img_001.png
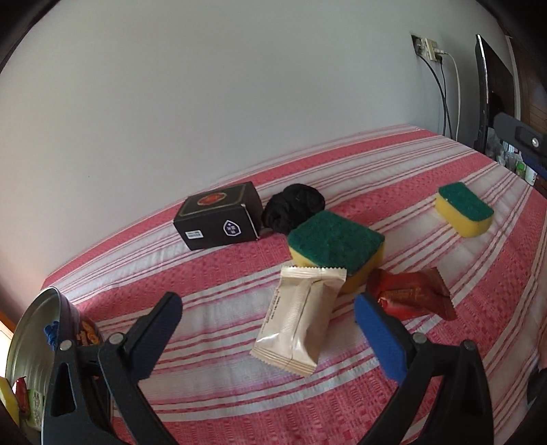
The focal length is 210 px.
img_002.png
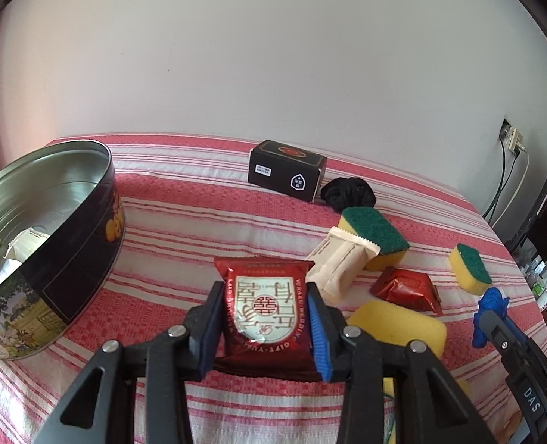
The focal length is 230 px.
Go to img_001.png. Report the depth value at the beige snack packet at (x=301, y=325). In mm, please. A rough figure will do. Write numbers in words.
One hundred nineteen millimetres
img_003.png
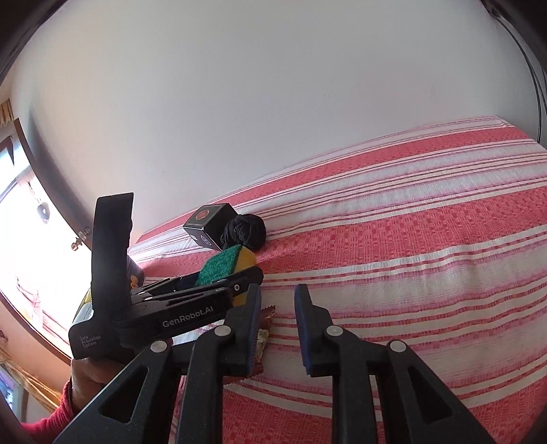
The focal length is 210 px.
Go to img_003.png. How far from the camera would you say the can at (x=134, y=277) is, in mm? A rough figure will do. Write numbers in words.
Three hundred forty millimetres
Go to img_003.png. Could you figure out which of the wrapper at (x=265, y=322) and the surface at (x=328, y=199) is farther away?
The surface at (x=328, y=199)
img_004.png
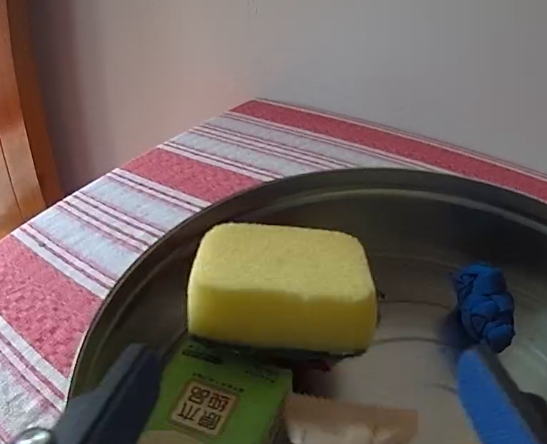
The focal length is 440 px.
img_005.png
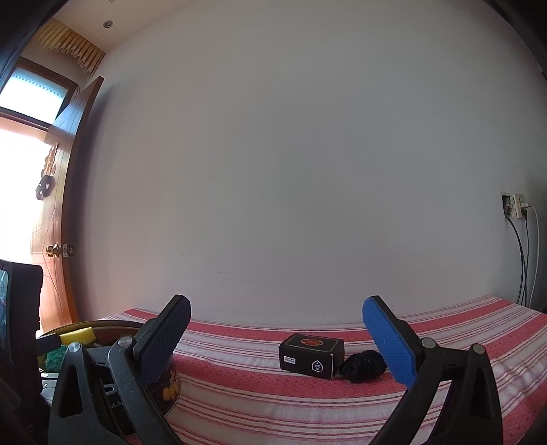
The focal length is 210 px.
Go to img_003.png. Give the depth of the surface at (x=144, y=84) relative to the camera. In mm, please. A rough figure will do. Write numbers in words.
Three hundred thirty-one millimetres
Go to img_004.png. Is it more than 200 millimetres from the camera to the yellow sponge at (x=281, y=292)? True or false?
False
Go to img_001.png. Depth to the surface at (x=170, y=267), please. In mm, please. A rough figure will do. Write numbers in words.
Two hundred twenty-eight millimetres
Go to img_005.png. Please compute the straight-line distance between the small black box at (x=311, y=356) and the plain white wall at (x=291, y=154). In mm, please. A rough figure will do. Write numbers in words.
Four hundred twenty-five millimetres
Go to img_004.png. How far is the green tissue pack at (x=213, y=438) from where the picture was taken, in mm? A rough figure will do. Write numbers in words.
One hundred thirty-six millimetres
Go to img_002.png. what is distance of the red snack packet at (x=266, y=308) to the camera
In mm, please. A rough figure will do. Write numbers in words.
Ninety-eight millimetres
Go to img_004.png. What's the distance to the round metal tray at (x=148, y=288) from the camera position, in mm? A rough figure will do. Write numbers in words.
One hundred sixty-six millimetres
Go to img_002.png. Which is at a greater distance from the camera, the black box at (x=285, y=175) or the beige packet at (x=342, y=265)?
The black box
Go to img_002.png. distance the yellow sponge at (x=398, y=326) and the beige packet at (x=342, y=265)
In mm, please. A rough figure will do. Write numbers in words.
Sixty-six millimetres
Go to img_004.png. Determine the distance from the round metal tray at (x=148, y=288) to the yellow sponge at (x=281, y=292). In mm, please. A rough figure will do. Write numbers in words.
Fifty-five millimetres
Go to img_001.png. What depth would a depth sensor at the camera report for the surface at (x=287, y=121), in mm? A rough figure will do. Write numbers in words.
Three hundred sixty-seven millimetres
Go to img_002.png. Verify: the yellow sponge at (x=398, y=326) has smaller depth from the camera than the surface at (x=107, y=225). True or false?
True
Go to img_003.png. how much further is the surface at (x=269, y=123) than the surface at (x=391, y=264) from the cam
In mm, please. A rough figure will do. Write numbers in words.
Two hundred twenty-six millimetres
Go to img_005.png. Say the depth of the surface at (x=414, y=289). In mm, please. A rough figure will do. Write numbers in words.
Four hundred twelve millimetres
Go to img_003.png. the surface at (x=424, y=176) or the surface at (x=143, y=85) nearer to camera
The surface at (x=424, y=176)
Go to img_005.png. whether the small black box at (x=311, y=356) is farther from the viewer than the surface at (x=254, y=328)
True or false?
False
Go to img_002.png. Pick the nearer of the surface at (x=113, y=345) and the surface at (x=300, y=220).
The surface at (x=113, y=345)
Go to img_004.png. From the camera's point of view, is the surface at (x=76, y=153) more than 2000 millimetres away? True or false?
False
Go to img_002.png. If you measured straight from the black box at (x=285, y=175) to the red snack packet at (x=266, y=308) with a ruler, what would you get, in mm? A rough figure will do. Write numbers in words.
One hundred ninety-one millimetres
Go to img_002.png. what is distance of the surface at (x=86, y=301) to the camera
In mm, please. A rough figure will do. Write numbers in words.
One hundred eighteen millimetres
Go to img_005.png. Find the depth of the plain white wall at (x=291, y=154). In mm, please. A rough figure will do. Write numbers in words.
Four hundred seventy-six millimetres
